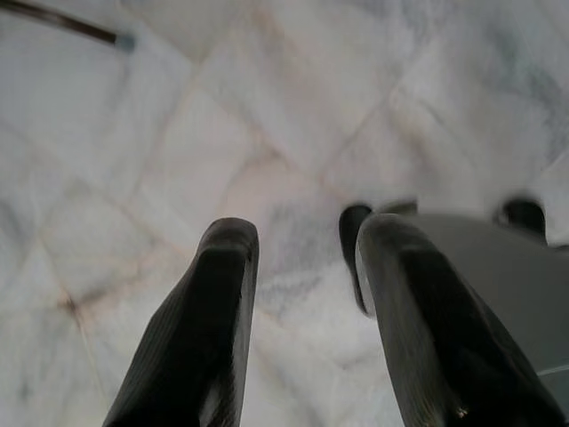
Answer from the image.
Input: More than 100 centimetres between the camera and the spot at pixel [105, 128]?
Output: No
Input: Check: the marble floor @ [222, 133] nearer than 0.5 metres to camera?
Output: No
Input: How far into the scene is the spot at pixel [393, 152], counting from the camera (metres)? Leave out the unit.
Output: 0.603
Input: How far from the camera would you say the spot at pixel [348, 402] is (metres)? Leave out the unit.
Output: 0.658
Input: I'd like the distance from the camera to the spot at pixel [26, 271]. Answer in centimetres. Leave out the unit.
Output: 69.3
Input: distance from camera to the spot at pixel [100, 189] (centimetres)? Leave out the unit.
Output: 65.3
